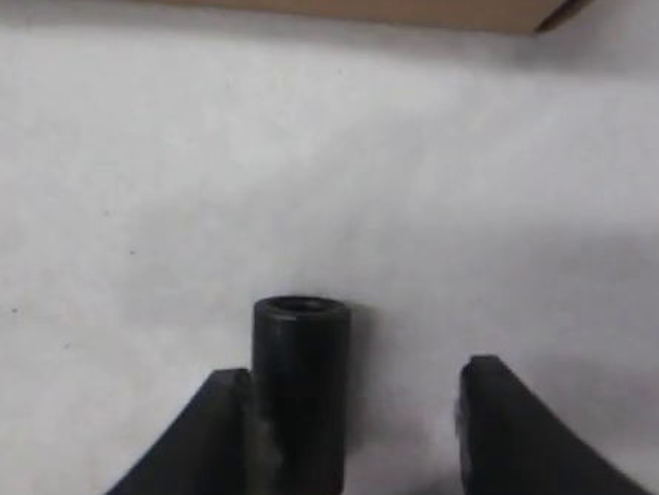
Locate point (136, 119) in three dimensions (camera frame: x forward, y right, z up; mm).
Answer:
(133, -35, 23)

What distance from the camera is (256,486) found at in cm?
12.7

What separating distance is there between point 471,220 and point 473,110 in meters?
0.020

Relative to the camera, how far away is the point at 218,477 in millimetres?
95

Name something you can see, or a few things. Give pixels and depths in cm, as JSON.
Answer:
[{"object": "black sleeve", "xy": [302, 417], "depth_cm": 12.4}]

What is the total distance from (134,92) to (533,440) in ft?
0.295

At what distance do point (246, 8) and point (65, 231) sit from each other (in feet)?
0.173

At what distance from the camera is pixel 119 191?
0.135 metres

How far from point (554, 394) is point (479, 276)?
26 millimetres

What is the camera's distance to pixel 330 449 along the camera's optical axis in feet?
0.420

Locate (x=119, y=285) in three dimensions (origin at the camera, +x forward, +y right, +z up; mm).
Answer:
(137, -39, -7)

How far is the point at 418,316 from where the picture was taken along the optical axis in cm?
13.5

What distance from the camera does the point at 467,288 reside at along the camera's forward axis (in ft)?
0.439

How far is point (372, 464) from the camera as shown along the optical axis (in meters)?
0.139

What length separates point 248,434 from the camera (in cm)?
11.3
